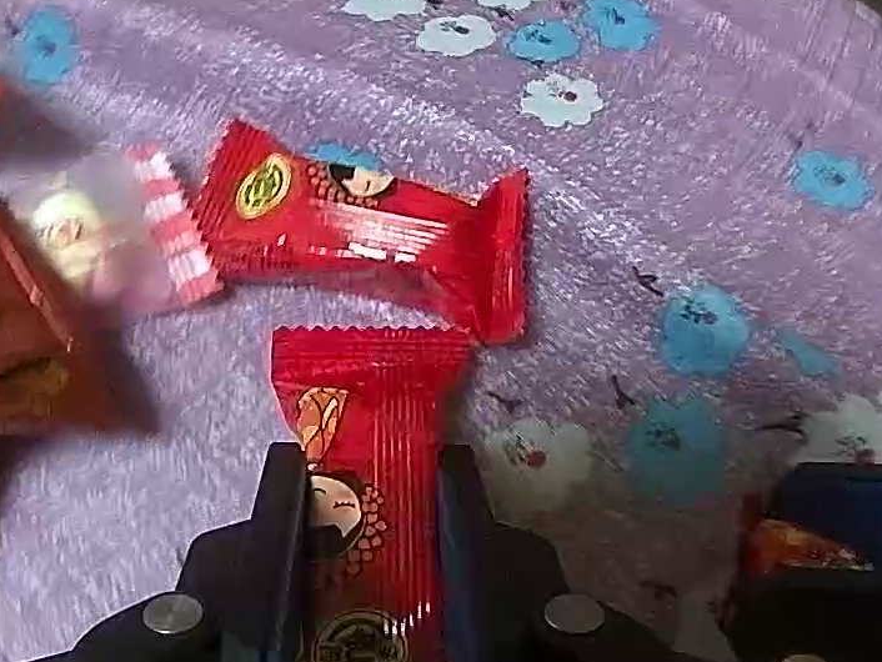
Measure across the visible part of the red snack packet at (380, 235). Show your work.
Actual size: about 6.7 cm
Endpoints: (195, 202), (523, 261)
Apparent size = sqrt((523 - 195)^2 + (261 - 202)^2) = 333 px
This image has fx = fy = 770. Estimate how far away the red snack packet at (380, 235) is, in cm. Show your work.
Distance = focal length * actual size / apparent size = 770 * 6.7 / 333 = 15.5 cm
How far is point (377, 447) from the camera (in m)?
0.120
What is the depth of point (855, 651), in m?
0.079
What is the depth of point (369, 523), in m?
0.111
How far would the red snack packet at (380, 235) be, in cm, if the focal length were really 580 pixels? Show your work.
Distance = focal length * actual size / apparent size = 580 * 6.7 / 333 = 11.7 cm
